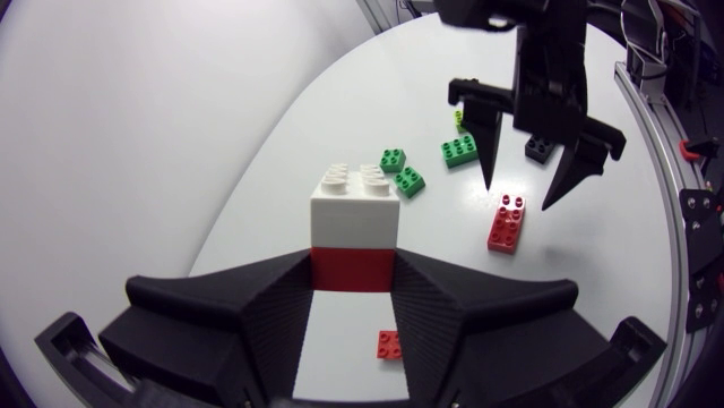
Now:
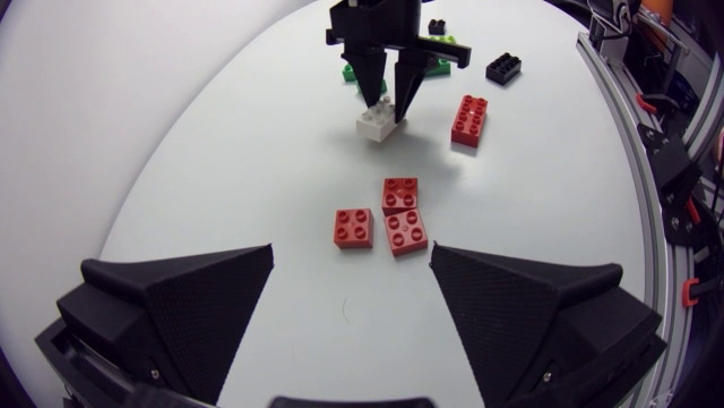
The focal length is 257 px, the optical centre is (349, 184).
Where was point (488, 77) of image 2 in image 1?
[527, 155]
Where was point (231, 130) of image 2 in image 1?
[280, 226]
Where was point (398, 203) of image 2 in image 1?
hidden
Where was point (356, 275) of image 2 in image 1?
[396, 381]
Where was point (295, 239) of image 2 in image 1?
[346, 347]
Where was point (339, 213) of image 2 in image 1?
[382, 334]
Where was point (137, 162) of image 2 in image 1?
[194, 244]
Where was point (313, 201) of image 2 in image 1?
[361, 313]
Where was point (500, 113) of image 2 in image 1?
[539, 205]
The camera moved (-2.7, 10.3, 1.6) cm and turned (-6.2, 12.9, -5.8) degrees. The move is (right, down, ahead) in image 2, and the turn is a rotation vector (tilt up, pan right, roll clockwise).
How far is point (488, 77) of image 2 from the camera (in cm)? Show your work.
Same point in image 1: (527, 155)
Lens distortion: too large to triangulate
Depth ≈ 30.9 cm
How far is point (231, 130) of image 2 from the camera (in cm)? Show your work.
Same point in image 1: (280, 226)
Lens distortion: too large to triangulate
Depth ≈ 40.3 cm
